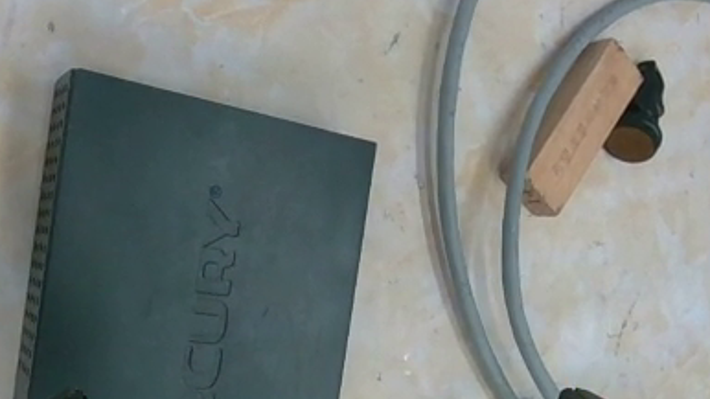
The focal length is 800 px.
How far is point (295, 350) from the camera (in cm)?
25.8
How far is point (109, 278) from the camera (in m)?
0.23
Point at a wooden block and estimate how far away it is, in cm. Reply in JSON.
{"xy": [595, 94], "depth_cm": 32.3}
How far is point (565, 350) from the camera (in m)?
0.35
